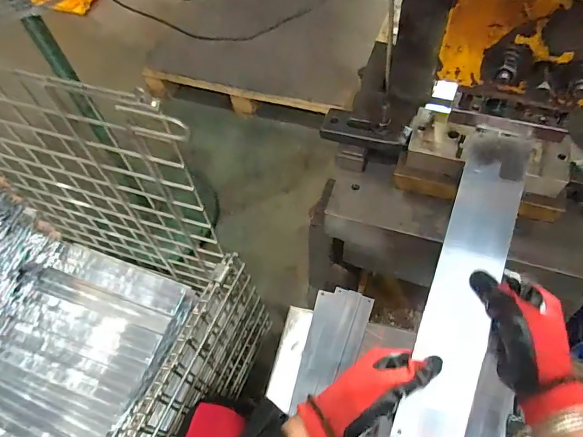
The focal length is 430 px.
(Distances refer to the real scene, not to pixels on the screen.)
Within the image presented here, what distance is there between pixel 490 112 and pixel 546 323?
228 mm

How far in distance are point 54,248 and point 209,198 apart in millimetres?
464

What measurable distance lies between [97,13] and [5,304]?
5.479 ft

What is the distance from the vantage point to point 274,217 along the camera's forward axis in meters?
1.411

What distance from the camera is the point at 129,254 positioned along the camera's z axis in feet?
3.134

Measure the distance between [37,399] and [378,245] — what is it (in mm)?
816

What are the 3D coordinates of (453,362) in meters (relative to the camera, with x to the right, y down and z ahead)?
(0.157, 0.139, 0.397)

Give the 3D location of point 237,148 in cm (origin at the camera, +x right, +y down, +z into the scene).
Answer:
(-19.2, -25.1, 159.0)

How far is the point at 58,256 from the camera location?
1.011 m

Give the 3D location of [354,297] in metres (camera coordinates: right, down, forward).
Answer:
(0.098, 0.123, 0.654)

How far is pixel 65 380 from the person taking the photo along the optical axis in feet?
3.565

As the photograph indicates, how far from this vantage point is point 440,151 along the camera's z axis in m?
0.554

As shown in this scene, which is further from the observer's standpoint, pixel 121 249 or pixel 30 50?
pixel 30 50

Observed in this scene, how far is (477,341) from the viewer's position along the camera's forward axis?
1.303 ft

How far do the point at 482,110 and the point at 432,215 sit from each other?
15.2 centimetres

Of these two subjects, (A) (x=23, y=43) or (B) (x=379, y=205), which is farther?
(A) (x=23, y=43)

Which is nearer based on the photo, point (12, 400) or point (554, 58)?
point (554, 58)

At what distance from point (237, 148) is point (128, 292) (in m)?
0.650

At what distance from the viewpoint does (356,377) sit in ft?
1.261

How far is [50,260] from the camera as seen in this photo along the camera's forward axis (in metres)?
0.994

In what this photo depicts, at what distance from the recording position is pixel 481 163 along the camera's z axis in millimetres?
463

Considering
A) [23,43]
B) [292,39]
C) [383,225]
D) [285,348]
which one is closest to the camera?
[383,225]

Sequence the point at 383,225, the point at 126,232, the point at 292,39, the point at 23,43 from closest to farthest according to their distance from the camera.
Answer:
1. the point at 383,225
2. the point at 126,232
3. the point at 23,43
4. the point at 292,39
